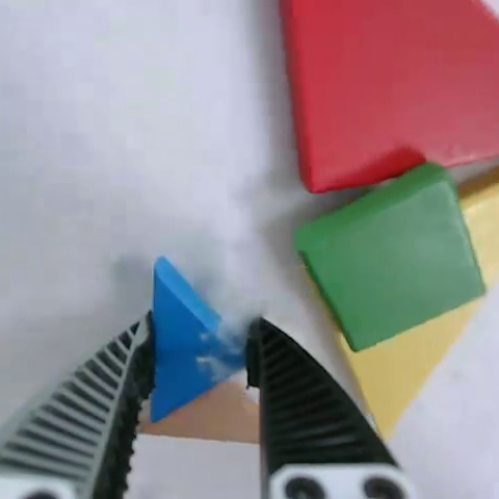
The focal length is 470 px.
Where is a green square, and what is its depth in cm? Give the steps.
Position in the image: (391, 255)
Edges: (321, 293), (466, 223)
Size in the image = √((466 - 321)² + (293 - 223)²) = 161 px
Physical size ≈ 3.5 cm
Depth = focal length × physical size / size in the image = 470 × 3.5 / 161 = 10.2 cm
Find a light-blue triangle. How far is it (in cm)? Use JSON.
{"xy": [178, 348], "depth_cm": 11.6}
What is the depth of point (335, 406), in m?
0.09
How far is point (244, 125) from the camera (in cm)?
10.9
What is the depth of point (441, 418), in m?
0.16
